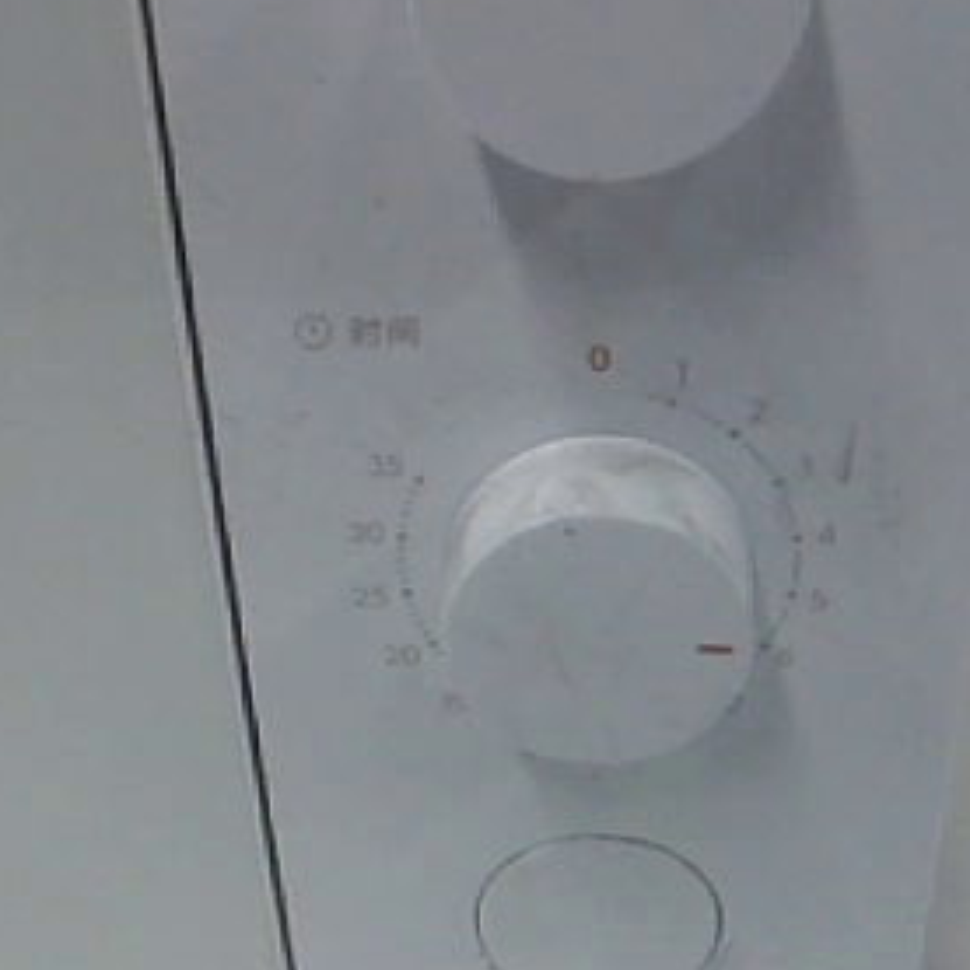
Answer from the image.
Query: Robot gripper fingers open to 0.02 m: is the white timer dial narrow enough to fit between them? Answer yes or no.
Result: no
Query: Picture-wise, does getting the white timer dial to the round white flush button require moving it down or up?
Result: down
